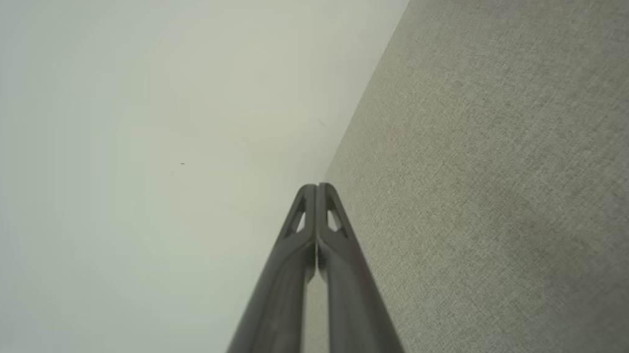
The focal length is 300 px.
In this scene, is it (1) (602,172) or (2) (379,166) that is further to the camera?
(2) (379,166)

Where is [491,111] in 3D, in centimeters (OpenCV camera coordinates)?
(11.6, -4.3, 19.5)

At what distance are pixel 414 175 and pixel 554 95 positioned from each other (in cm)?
11.2

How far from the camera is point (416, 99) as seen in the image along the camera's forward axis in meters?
0.283

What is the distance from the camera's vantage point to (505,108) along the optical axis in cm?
18.6

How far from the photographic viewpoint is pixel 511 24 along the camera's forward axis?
0.664ft

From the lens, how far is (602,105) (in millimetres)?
135

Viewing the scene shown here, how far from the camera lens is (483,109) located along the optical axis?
0.202 metres

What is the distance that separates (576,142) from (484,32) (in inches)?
4.94

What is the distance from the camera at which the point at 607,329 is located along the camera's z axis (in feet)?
0.362

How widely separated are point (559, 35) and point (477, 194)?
0.101 m

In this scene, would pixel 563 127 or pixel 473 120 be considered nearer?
pixel 563 127

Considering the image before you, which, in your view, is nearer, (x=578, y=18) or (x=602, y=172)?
(x=602, y=172)

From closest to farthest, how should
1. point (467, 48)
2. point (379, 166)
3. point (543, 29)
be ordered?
point (543, 29)
point (467, 48)
point (379, 166)

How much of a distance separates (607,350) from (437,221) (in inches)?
4.40

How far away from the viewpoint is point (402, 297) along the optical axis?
0.722 ft

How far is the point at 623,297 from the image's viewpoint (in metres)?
0.109

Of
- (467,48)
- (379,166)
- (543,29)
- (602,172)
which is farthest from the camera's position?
(379,166)

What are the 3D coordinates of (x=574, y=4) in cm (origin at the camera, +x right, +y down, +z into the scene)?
(14.6, -9.7, 16.2)

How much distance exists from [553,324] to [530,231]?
4.4 centimetres

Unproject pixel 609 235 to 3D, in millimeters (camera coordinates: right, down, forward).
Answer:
(124, 25, 118)

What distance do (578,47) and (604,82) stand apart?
29 mm

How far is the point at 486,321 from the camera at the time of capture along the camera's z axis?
15.6cm
